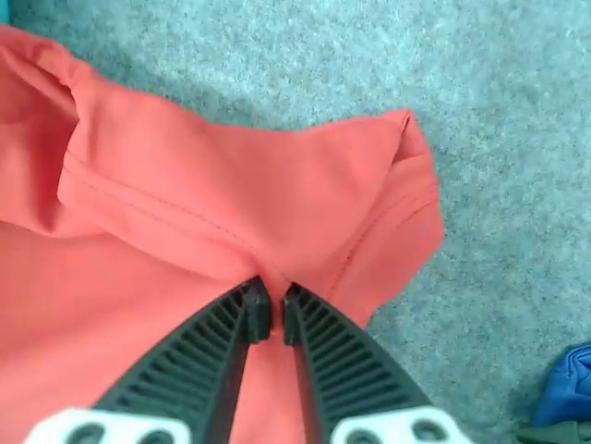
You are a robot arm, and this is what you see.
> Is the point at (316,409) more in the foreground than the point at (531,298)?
Yes.
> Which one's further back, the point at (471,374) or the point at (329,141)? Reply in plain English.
Between the point at (471,374) and the point at (329,141), the one lying at greater depth is the point at (471,374).
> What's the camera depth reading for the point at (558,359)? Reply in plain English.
In this image, the depth of the point at (558,359) is roughly 21.6 centimeters.
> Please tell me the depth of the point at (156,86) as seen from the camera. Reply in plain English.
In camera coordinates, the point at (156,86) has a depth of 19.2 centimeters.
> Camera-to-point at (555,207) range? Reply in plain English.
The distance between the camera and the point at (555,207) comes out to 21.3 centimeters.
